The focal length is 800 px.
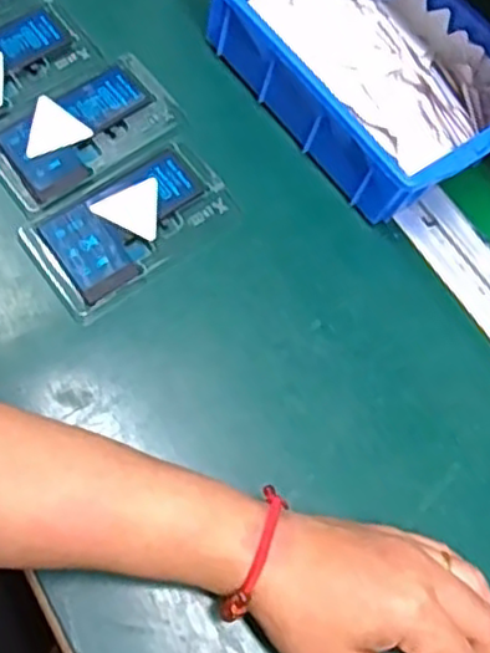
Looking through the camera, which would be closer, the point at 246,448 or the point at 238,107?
the point at 246,448

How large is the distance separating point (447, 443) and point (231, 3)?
297 millimetres

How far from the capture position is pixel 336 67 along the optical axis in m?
0.51

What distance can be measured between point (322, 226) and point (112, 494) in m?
0.22

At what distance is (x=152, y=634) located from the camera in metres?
0.42

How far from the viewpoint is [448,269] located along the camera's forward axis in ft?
1.73

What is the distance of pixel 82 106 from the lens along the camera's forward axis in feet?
1.69

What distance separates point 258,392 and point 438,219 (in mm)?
174

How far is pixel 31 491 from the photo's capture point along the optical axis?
377 millimetres

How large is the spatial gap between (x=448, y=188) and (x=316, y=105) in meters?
0.11

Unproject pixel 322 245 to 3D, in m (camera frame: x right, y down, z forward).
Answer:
(0.048, -0.052, 0.512)

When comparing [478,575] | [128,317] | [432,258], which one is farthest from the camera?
[432,258]

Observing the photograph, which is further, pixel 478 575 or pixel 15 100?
pixel 15 100

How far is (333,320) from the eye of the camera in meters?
0.50

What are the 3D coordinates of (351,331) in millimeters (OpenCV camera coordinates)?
(62, 1, 496)

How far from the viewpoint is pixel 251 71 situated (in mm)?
529

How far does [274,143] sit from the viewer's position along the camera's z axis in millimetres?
527

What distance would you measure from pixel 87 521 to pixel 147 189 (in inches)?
8.36

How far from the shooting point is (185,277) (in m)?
0.49

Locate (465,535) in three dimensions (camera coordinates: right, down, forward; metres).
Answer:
(0.114, 0.108, 0.464)

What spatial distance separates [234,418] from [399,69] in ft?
0.79

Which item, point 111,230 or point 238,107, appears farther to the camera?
point 238,107

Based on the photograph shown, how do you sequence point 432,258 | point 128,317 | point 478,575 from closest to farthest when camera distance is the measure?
point 478,575
point 128,317
point 432,258
